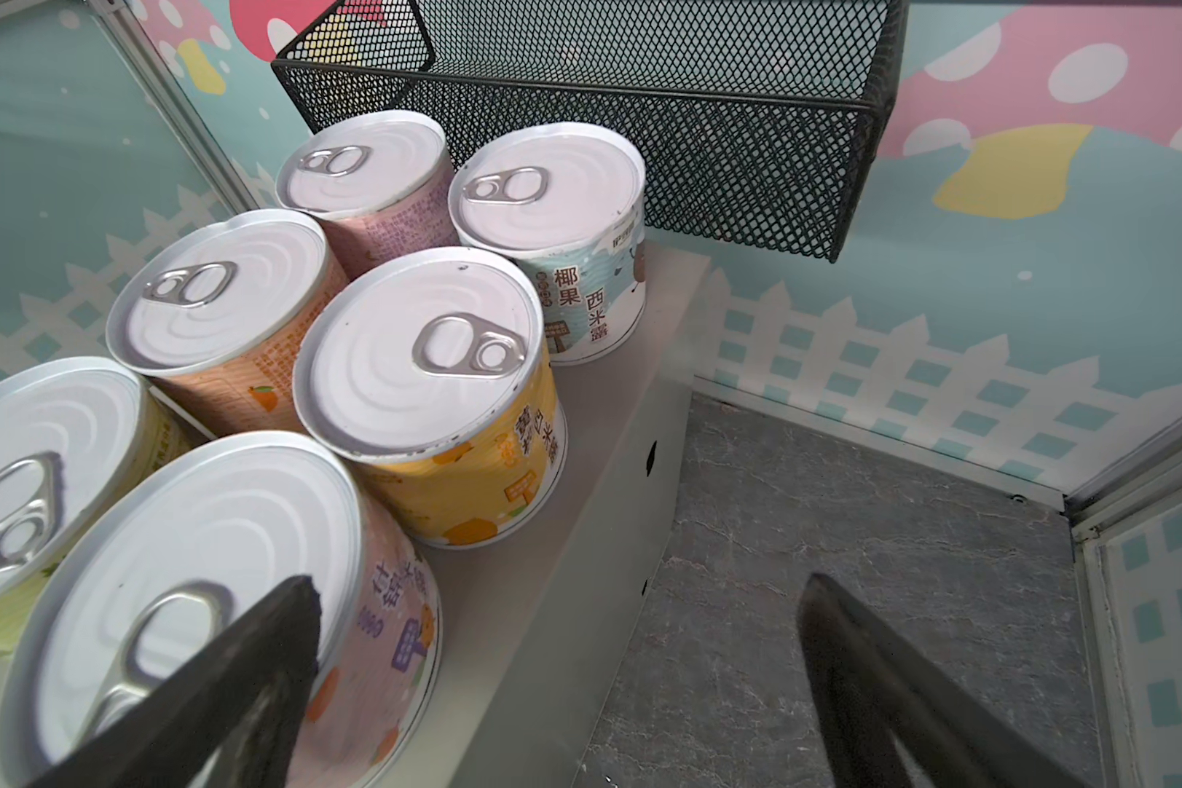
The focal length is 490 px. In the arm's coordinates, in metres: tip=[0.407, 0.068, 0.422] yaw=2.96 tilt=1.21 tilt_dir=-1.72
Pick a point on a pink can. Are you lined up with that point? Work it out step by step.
Pink can: at (368, 176)
Where the gripper would land if it went straight down: (602, 762)
Gap right in the image ≈ -0.077 m
Gap up in the image ≈ 0.158 m
Image right, in the arm's axes = (cos(yaw), sin(yaw)) = (cos(2.96), sin(2.96)) = (-0.984, 0.181)
Image up, in the arm's axes = (-sin(yaw), cos(yaw)) = (-0.181, -0.984)
Move = gap right × image right + gap up × image up = -0.077 × (-0.984, 0.181) + 0.158 × (-0.181, -0.984) = (0.047, -0.169) m
Goal = tip + move = (0.407, 0.068) + (0.047, -0.169) = (0.454, -0.101) m
Length of the move = √(0.047² + (-0.169)²) = 0.175 m
Lined up (within 0.02 m)? 0.175 ≥ 0.02, so no
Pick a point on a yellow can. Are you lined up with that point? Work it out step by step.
Yellow can: at (421, 373)
Where the gripper would land if it went straight down: (602, 762)
Gap right in the image ≈ -0.037 m
Gap up in the image ≈ 0.059 m
Image right, in the arm's axes = (cos(yaw), sin(yaw)) = (cos(2.96), sin(2.96)) = (-0.984, 0.181)
Image up, in the arm's axes = (-sin(yaw), cos(yaw)) = (-0.181, -0.984)
Move = gap right × image right + gap up × image up = -0.037 × (-0.984, 0.181) + 0.059 × (-0.181, -0.984) = (0.026, -0.065) m
Goal = tip + move = (0.407, 0.068) + (0.026, -0.065) = (0.433, 0.003) m
Length of the move = √(0.026² + (-0.065)²) = 0.070 m
Lined up (within 0.02 m)? 0.070 ≥ 0.02, so no
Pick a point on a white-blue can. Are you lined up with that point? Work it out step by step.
White-blue can: at (548, 191)
Where the gripper would land if it went straight down: (602, 762)
Gap right in the image ≈ -0.001 m
Gap up in the image ≈ 0.132 m
Image right, in the arm's axes = (cos(yaw), sin(yaw)) = (cos(2.96), sin(2.96)) = (-0.984, 0.181)
Image up, in the arm's axes = (-sin(yaw), cos(yaw)) = (-0.181, -0.984)
Move = gap right × image right + gap up × image up = -0.001 × (-0.984, 0.181) + 0.132 × (-0.181, -0.984) = (-0.023, -0.130) m
Goal = tip + move = (0.407, 0.068) + (-0.023, -0.130) = (0.384, -0.062) m
Length of the move = √((-0.023)² + (-0.130)²) = 0.132 m
Lined up (within 0.02 m)? 0.132 ≥ 0.02, so no
